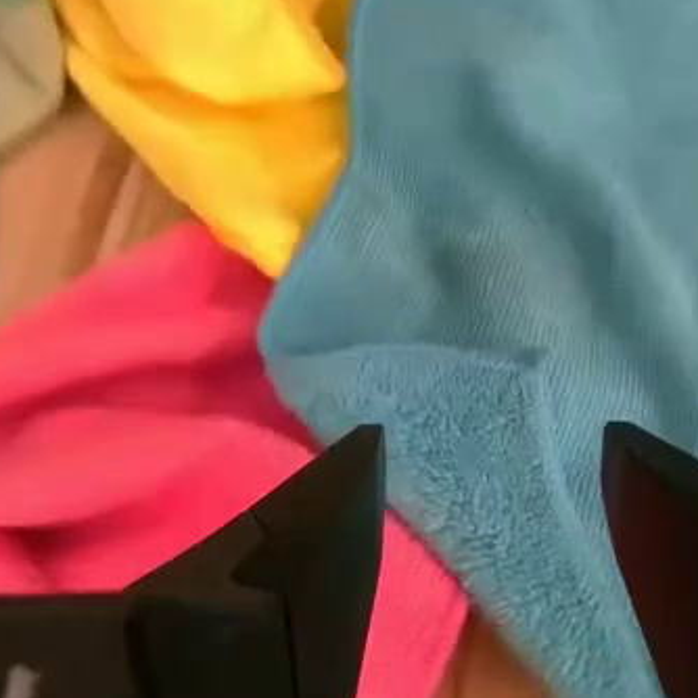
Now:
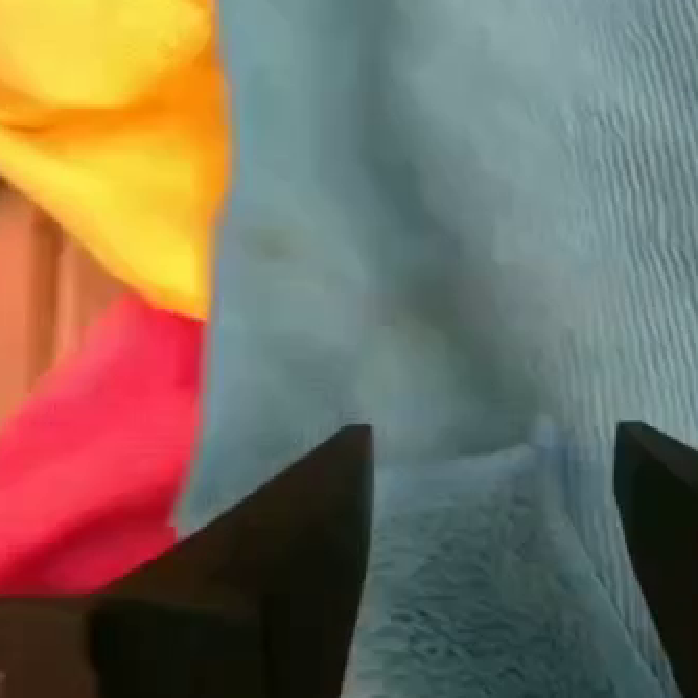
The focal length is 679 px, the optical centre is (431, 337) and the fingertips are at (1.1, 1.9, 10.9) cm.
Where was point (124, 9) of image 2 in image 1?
[266, 47]
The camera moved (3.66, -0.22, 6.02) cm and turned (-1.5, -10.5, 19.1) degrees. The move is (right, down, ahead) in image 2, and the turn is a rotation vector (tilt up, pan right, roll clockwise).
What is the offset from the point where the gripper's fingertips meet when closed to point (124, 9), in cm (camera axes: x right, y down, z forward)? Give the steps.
In image 1: (266, 47)
Lens distortion: small
With the camera's turn undone = (266, 47) rotated by (1.5, 10.5, -19.1) degrees = (305, 86)
Parallax in x = 305 - 124 = 181 px
Pixels from centre = 305 - 431 = -126 px
Depth = (focal length * move right - pixels from centre * move ahead) / parallax = (679 * 3.66 - (-126) * 6.02) / 181 = (2485.14 - (-758.52)) / 181 = 3243.66 / 181 = 17.9 cm
Right of the camera = (x - centre x) * depth / focal length = (124 - 431) * 17.9 / 679 = -8.1 cm
Down from the camera = (y - centre y) * depth / focal length = (9 - 337) * 17.9 / 679 = -8.6 cm
Offset = (right, down, depth) - fingertips = (-8.1, -8.6, 17.9) - (1.1, 1.9, 10.9) = (-9.2, -10.5, 7.0) cm
Between the fingers? no
